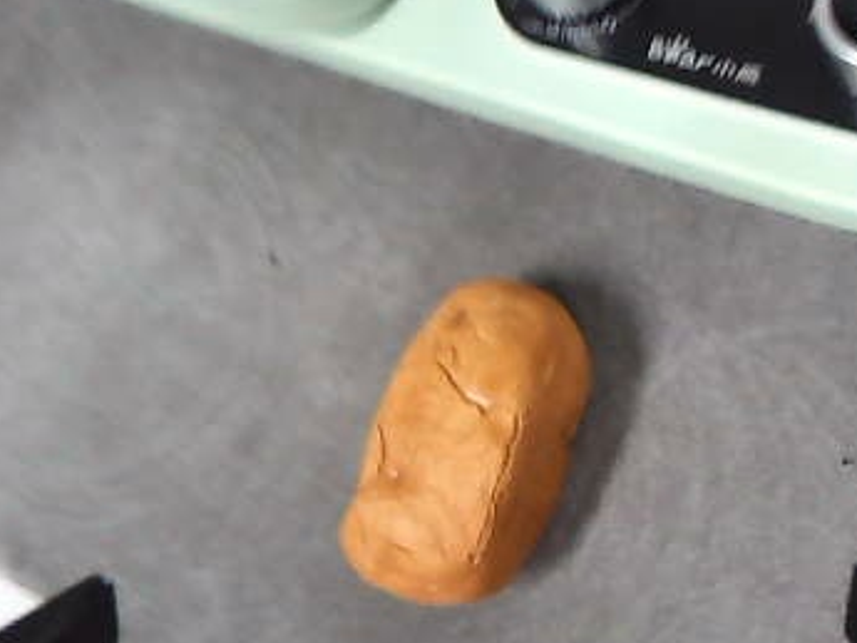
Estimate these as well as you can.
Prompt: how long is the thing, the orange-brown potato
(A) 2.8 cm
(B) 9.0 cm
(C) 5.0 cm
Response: (B) 9.0 cm

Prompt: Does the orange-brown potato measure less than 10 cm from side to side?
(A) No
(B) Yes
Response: (B) Yes

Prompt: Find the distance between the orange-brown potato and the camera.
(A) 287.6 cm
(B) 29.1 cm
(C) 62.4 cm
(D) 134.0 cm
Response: (B) 29.1 cm

